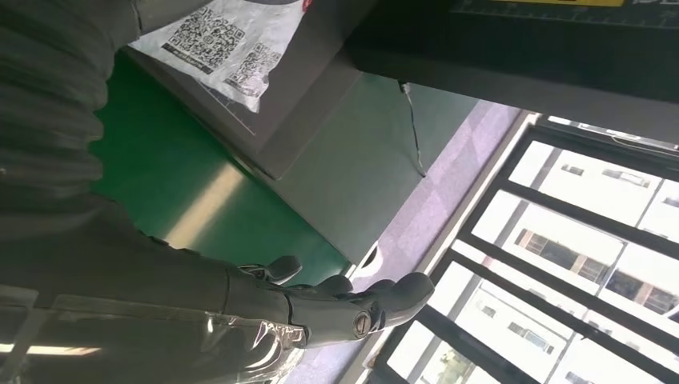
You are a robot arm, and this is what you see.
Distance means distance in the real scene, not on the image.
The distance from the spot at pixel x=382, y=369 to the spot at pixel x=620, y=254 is 167cm.
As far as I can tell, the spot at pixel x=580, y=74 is 22cm from the camera.
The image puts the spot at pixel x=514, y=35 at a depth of 26cm.
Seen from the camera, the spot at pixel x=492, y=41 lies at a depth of 27cm.
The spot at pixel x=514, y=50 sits 25cm from the camera.
